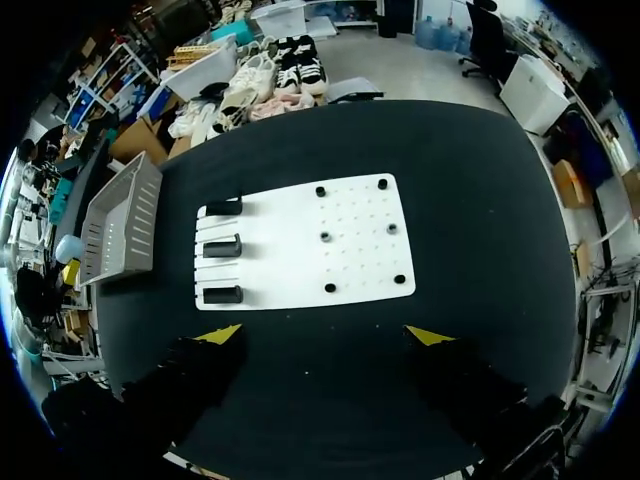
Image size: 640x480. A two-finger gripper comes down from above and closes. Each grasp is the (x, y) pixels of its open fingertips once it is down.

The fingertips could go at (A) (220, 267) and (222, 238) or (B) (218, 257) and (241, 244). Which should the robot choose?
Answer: A

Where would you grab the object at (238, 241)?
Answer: [[229, 236], [230, 266]]

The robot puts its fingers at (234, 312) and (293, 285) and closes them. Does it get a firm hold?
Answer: No

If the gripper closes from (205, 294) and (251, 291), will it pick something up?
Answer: Yes

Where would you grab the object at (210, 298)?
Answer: [[225, 280], [227, 311]]

